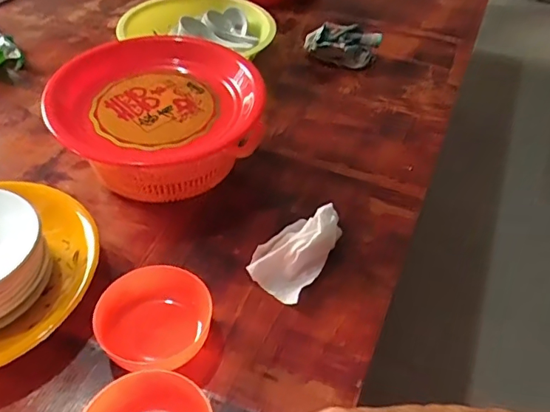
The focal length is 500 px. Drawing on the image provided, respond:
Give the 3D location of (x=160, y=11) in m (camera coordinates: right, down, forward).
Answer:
(-0.205, -0.348, 0.893)

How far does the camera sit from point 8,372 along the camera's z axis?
0.46 m

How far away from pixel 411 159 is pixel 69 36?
677 millimetres

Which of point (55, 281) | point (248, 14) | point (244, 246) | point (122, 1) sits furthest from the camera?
point (122, 1)

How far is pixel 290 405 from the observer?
1.451ft

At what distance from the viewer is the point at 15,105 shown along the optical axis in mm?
752

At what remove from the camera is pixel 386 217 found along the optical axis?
0.61 meters

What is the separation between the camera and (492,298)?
183.7 centimetres

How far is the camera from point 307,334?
48.9cm

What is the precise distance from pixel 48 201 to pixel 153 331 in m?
0.20

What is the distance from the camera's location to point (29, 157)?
665 millimetres

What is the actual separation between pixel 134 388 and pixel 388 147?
1.531ft

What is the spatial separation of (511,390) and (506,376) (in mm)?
51

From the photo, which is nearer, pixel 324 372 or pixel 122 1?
pixel 324 372

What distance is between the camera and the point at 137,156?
56.4 cm

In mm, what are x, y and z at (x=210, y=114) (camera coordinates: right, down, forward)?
(-80, -114, 618)

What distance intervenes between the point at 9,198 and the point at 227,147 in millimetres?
232

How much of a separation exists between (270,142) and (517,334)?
158.6 centimetres

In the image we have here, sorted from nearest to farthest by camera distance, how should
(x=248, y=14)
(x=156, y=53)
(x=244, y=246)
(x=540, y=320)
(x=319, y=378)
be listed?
(x=319, y=378) → (x=244, y=246) → (x=156, y=53) → (x=248, y=14) → (x=540, y=320)

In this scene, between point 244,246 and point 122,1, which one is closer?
point 244,246

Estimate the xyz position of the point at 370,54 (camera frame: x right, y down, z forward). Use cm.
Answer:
(16.2, -25.7, 84.5)

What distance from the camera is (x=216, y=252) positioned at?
562 mm

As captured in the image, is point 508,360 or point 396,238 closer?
point 396,238
